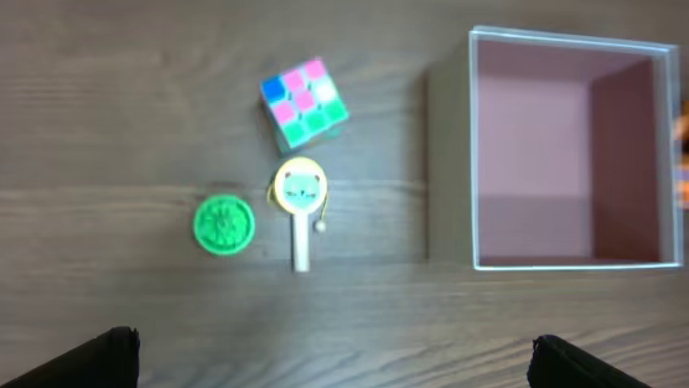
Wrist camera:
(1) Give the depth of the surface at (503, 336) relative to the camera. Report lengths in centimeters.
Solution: 41cm.
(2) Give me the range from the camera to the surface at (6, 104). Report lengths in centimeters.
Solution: 34cm.
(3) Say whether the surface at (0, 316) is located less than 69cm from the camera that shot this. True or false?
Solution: True.
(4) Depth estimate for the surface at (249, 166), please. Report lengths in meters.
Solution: 0.37m.
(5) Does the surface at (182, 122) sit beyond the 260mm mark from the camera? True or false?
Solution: True.
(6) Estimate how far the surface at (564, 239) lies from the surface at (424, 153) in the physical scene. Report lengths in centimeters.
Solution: 18cm.
